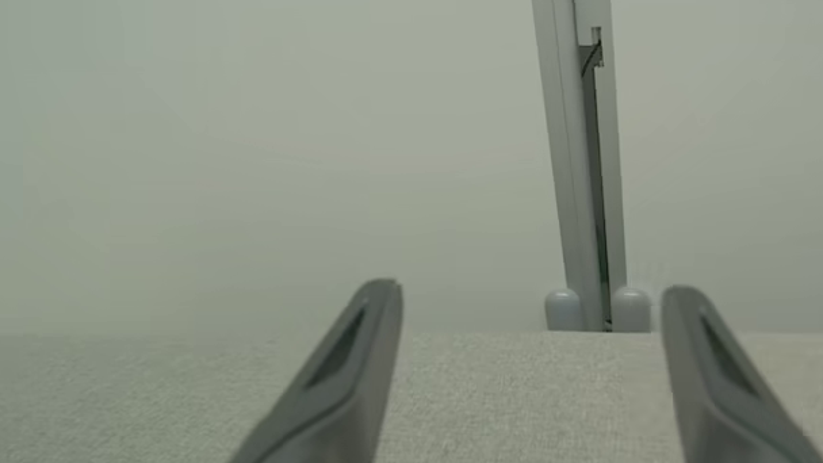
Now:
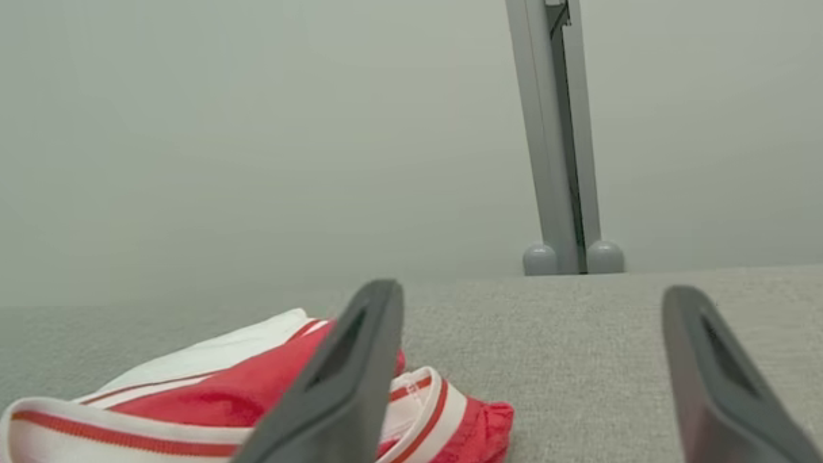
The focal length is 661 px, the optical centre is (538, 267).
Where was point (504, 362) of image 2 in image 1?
[516, 437]
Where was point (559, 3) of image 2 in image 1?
[592, 43]
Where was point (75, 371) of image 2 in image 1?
[70, 416]
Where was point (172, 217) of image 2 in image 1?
[193, 243]
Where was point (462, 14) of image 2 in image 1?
[492, 51]
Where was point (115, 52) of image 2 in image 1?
[144, 77]
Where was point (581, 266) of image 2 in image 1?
[605, 313]
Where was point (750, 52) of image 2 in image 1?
[790, 99]
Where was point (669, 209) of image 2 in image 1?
[699, 257]
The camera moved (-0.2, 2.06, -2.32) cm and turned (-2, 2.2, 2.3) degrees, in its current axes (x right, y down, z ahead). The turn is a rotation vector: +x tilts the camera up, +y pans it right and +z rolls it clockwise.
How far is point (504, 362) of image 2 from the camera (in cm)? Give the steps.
Same point in image 1: (516, 437)
Lens distortion: small
Corrected for the turn = (516, 437) rotated by (2, -2.2, -2.3) degrees = (497, 414)
Disparity in y = 414 - 362 = 52 px
Pixels from centre = 414 - 267 = 147 px
Depth = (focal length * move down - pixels from centre * move ahead) / disparity = (661 * 2.06 - 147 * (-2.32)) / 52 = (1361.66 - (-341.04)) / 52 = 1702.7 / 52 = 32.7 cm
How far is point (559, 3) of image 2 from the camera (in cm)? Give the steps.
Same point in image 1: (592, 43)
Lens distortion: small
Corrected for the turn = (592, 43) rotated by (2, -2.2, -2.3) degrees = (557, 16)
Disparity in y = 16 - 3 = 13 px
Pixels from centre = 16 - 267 = -251 px
Depth = (focal length * move down - pixels from centre * move ahead) / disparity = (661 * 2.06 - (-251) * (-2.32)) / 13 = (1361.66 - 582.32) / 13 = 779.34 / 13 = 59.9 cm
